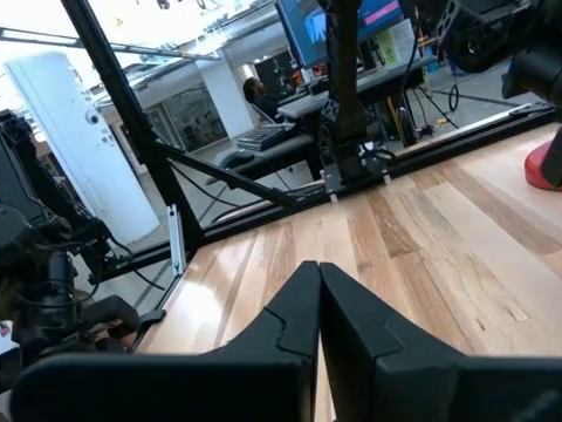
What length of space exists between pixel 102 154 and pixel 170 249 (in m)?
3.309

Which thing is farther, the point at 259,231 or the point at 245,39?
the point at 245,39

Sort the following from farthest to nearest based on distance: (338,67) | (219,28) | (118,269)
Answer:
1. (219,28)
2. (118,269)
3. (338,67)

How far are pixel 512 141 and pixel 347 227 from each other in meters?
0.342

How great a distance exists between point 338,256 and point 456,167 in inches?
11.36

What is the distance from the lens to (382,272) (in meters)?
0.456

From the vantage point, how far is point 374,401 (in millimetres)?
61

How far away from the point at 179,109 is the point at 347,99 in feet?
15.021

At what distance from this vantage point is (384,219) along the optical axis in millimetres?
585

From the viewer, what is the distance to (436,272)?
0.414m

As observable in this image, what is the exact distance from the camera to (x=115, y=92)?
705 mm

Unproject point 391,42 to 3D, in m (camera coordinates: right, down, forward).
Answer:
(0.314, -0.476, 1.084)

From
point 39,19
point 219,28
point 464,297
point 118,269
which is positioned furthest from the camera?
point 219,28

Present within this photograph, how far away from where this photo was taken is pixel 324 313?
0.090m

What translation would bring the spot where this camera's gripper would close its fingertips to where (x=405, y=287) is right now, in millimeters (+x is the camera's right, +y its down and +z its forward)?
(124, 63, 303)

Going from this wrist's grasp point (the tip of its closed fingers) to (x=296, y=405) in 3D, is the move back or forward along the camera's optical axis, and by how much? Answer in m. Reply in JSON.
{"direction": "back", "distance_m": 0.071}

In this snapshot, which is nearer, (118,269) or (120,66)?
(120,66)

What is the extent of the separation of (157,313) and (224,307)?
0.397 feet

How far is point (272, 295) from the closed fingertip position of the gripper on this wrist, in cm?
41.1

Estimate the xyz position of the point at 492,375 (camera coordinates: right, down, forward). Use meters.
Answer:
(0.020, 0.016, 0.036)

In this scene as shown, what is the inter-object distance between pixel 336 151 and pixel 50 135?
139.05 inches

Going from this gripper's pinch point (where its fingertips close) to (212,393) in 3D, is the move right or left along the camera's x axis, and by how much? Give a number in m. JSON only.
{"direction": "left", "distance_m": 0.018}

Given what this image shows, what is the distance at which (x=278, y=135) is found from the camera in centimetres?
125.3

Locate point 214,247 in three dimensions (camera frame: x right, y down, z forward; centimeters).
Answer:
(-13.2, 7.4, 76.8)

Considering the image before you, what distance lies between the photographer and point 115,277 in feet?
2.929

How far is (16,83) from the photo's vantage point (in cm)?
327.8
